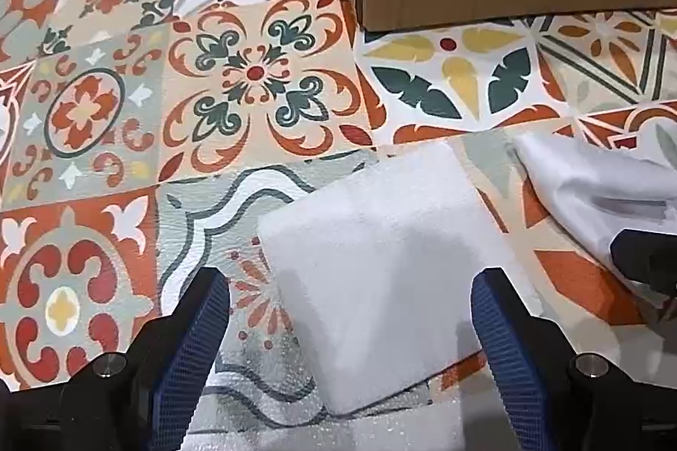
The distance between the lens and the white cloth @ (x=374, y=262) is 16 cm.
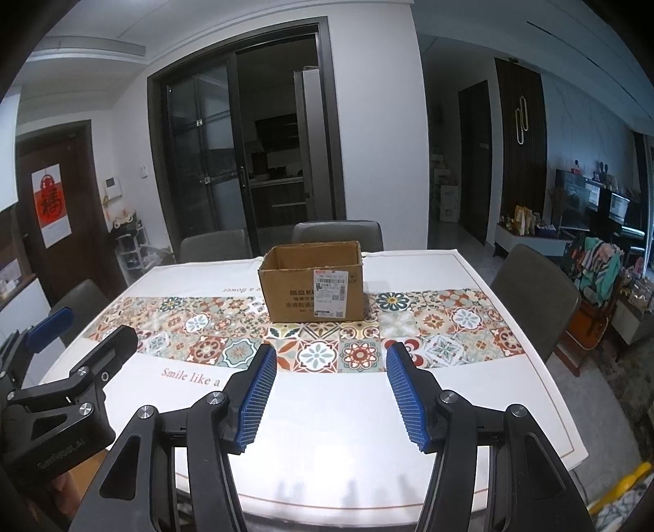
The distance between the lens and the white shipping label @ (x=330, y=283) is 55 cm.
